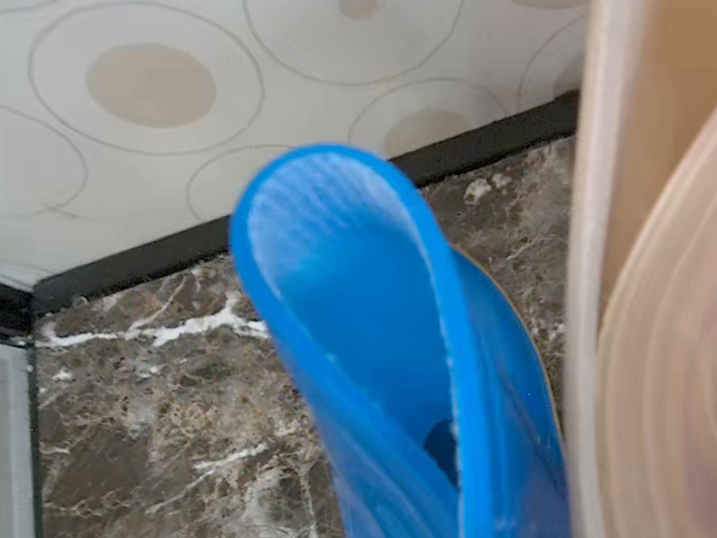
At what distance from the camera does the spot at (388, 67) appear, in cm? 36.0
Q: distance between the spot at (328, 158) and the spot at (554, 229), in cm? 25.8
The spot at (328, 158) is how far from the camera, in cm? 11.7
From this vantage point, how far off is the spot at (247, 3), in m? 0.316
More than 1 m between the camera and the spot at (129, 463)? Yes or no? no
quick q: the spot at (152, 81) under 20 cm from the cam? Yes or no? no
